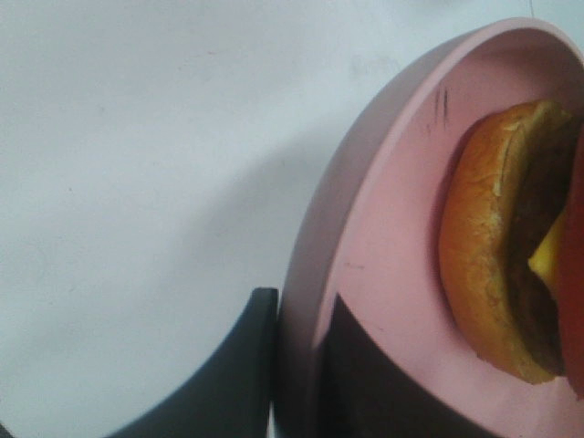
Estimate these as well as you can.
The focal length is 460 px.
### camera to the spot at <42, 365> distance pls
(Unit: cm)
23.3 centimeters

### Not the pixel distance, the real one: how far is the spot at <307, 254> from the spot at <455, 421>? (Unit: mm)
44 millimeters

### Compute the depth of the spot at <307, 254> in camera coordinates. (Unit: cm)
9.8 centimeters

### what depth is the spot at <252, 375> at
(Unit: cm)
7.6 centimeters

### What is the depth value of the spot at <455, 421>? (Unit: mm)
63 millimeters

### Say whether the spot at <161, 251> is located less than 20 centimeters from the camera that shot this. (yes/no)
no

